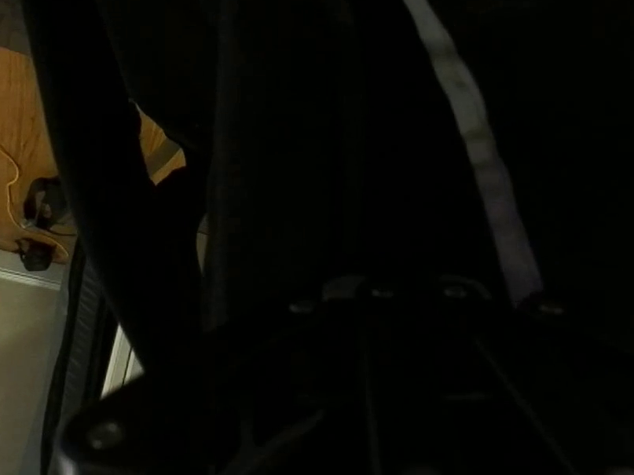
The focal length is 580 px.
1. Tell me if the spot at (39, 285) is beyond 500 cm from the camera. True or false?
False.
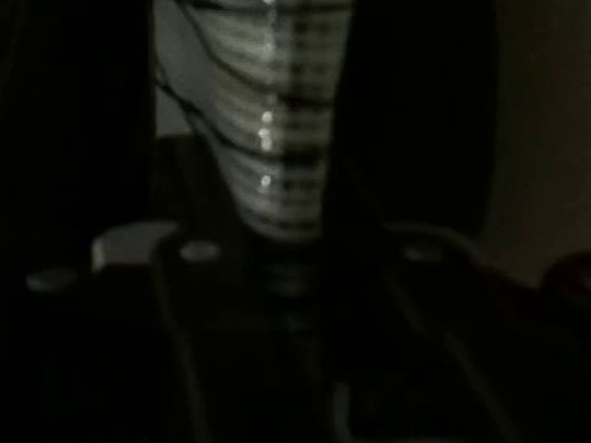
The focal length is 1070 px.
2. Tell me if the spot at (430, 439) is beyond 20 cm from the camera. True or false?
False.
